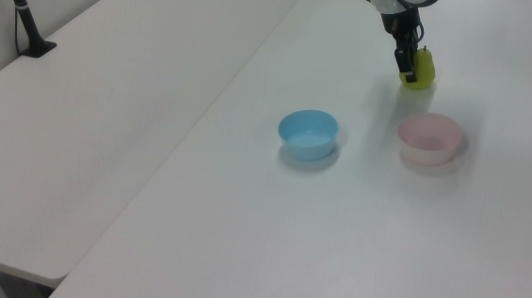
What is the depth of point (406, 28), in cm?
114.4
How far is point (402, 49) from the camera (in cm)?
115.3
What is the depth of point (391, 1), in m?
1.101
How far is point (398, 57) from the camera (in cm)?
115.4
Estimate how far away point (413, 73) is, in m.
1.210
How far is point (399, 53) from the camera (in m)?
1.149
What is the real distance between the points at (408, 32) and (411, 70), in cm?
8.0
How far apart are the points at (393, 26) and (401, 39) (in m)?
0.034
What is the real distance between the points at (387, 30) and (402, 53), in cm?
5.9
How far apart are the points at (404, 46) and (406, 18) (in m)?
0.060
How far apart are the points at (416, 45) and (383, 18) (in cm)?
12.8
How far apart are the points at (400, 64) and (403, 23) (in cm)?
8.6
